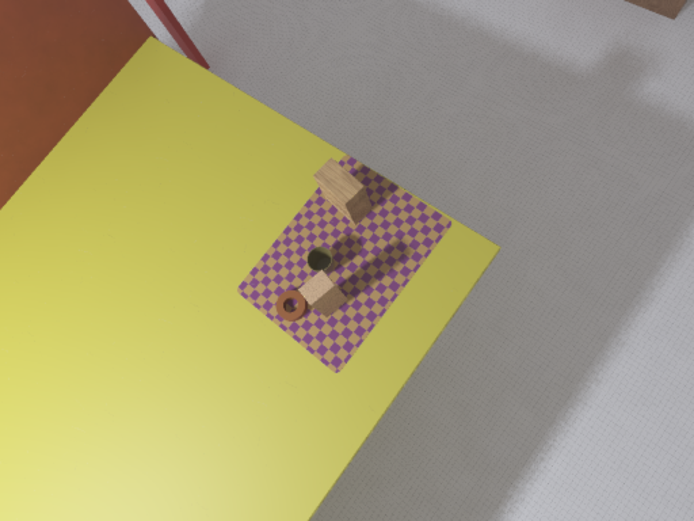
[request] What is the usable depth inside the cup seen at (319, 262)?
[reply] 5 centimetres.
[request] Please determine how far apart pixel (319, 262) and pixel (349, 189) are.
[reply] 18 centimetres.
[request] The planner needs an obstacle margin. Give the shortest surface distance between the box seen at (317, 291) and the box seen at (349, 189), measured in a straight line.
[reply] 14 centimetres.
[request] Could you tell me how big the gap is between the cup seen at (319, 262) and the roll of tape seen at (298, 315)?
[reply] 6 centimetres.
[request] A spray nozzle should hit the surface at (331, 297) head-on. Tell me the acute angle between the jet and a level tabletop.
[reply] 1°.
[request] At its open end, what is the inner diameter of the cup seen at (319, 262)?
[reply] 5 centimetres.
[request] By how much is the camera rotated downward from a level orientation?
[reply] 70°.
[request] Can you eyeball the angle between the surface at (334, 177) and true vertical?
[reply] 90°.
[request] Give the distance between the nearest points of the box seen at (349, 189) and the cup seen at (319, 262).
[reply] 8 centimetres.
